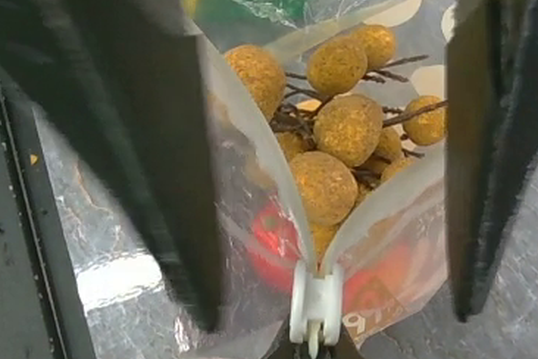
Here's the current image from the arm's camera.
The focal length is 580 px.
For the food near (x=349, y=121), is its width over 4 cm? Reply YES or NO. NO
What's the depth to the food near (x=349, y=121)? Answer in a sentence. The depth is 20.6 cm.
